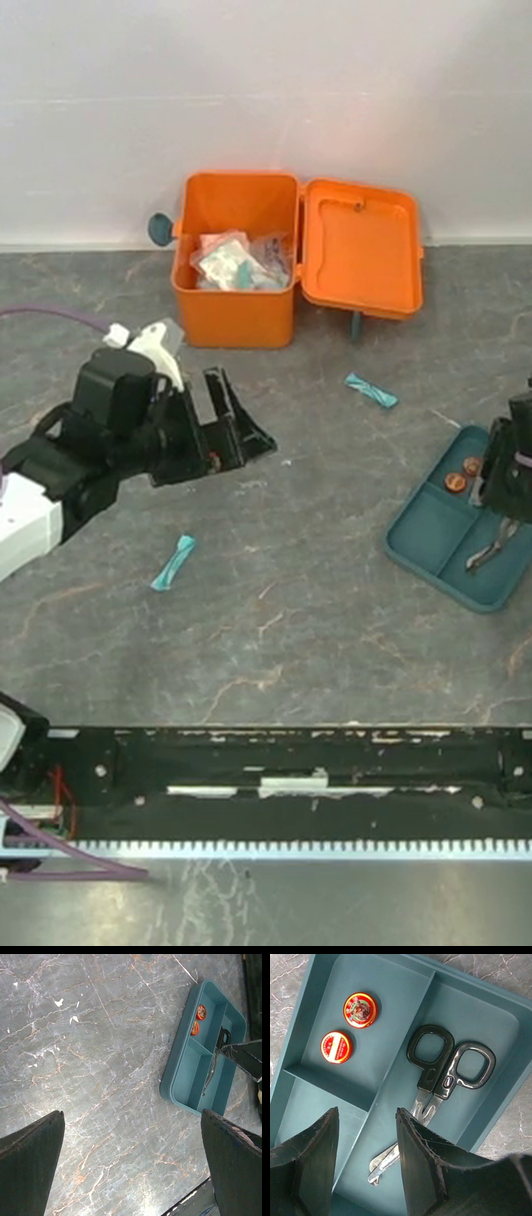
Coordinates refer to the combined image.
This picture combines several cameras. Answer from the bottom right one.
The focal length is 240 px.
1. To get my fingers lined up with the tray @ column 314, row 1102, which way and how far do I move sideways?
Estimate: 1.9 inches left.
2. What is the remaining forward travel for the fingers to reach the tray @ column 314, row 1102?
Around 1.5 inches to go.
